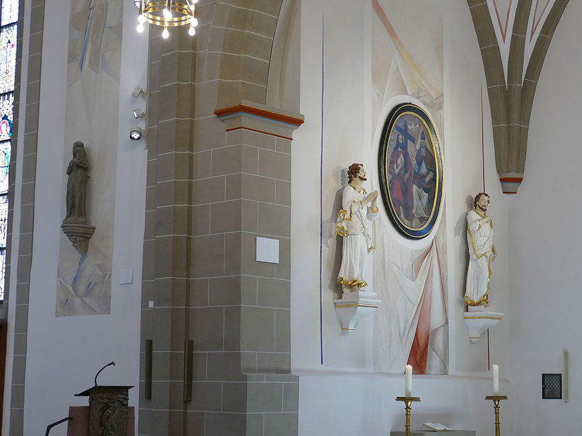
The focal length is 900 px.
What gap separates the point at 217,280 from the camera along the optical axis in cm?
756

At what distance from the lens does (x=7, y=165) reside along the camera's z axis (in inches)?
419

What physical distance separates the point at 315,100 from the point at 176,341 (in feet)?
8.58

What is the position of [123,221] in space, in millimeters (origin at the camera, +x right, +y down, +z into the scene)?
(-1631, 31, 8742)

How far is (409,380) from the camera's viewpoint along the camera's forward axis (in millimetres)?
8219

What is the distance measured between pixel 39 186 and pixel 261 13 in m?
3.45

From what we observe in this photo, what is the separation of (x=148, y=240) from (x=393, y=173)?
2.68 m

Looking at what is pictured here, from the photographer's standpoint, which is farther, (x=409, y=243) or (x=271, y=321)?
(x=409, y=243)

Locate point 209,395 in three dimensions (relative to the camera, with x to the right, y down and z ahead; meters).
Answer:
(-0.68, 1.47, 7.46)

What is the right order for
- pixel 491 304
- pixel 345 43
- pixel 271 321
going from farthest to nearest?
pixel 491 304 → pixel 345 43 → pixel 271 321

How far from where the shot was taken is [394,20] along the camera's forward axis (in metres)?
9.69

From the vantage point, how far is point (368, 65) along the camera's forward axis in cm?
924

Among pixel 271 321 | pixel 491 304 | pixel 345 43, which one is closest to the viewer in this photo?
pixel 271 321

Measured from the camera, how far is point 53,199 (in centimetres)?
964

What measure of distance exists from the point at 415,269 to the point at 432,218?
2.25ft

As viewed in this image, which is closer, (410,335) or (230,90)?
(230,90)

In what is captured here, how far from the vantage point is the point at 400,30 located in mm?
9766

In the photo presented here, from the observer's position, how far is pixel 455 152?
10.5 meters

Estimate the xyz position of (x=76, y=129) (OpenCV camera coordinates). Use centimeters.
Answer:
(-228, -94, 955)

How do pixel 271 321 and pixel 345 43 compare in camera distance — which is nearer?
pixel 271 321

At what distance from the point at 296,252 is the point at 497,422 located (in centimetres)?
305

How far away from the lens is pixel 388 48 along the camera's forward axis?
31.3ft

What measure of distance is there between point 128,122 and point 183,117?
113 cm
